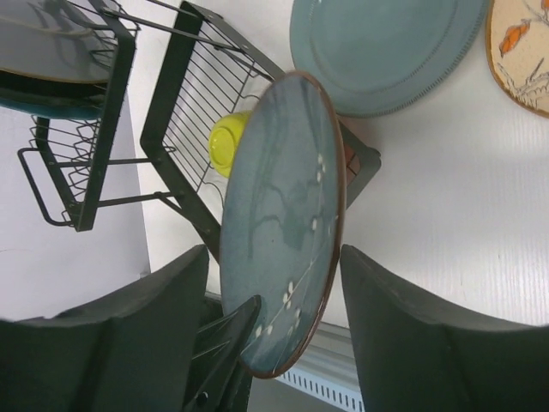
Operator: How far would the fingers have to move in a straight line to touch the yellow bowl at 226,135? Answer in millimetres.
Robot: 359
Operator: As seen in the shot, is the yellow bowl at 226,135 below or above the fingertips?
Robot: above
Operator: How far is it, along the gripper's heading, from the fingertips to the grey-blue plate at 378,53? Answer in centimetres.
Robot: 28
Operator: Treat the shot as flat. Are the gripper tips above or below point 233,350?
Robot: above
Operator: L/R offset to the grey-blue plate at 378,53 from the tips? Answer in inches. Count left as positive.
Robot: -5
